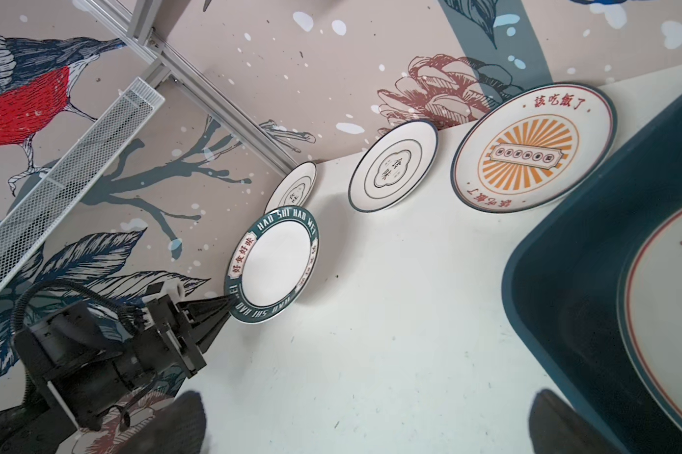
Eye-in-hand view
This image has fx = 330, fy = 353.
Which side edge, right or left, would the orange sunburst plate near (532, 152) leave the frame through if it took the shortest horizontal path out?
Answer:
Right.
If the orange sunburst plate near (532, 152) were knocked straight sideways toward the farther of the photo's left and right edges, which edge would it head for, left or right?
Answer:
Left.
